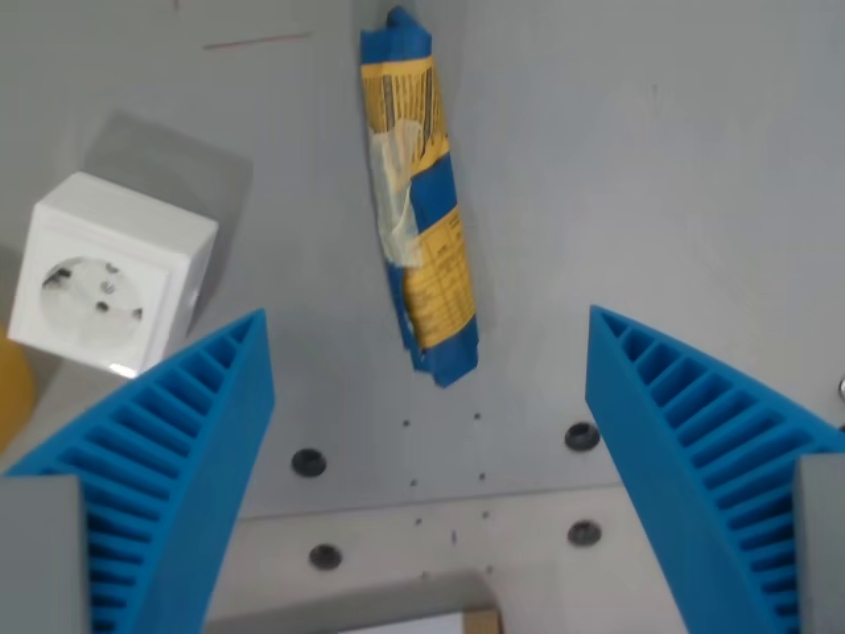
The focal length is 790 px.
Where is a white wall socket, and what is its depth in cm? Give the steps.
Location: (115, 258)
Endpoints: (81, 360), (135, 192)
Span in pixels = sqrt((135 - 81)^2 + (360 - 192)^2) = 176 px
Physical span ≈ 7.6 cm
Depth = focal length * physical span / span in pixels = 790 * 7.6 / 176 = 34.1 cm
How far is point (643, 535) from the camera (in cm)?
43.7
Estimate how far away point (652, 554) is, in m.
0.442
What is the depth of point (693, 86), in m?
0.337
